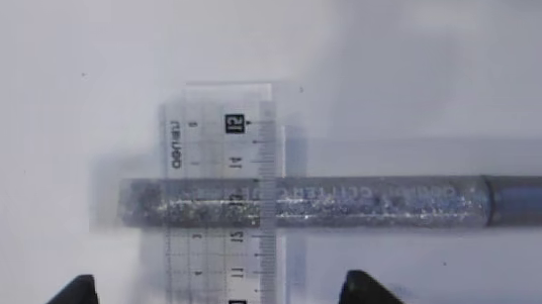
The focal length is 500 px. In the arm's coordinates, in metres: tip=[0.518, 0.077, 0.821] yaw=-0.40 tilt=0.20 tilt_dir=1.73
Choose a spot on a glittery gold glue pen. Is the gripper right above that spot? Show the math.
Glittery gold glue pen: at (299, 203)
Spot straight below the gripper: (219, 261)
Error right in the image ≈ 0.021 m
Error up in the image ≈ 0.017 m
Image right, in the arm's axes = (cos(yaw), sin(yaw)) = (cos(-0.40), sin(-0.40)) = (0.921, -0.389)
Image up, in the arm's axes = (-sin(yaw), cos(yaw)) = (0.389, 0.921)
Move = error right × image right + error up × image up = 0.021 × (0.921, -0.389) + 0.017 × (0.389, 0.921) = (0.026, 0.007) m
Goal = tip + move = (0.518, 0.077) + (0.026, 0.007) = (0.544, 0.084) m
Distance to move = √(0.026² + 0.007²) = 0.027 m
Lined up (within 0.02 m)? 0.027 ≥ 0.02, so no
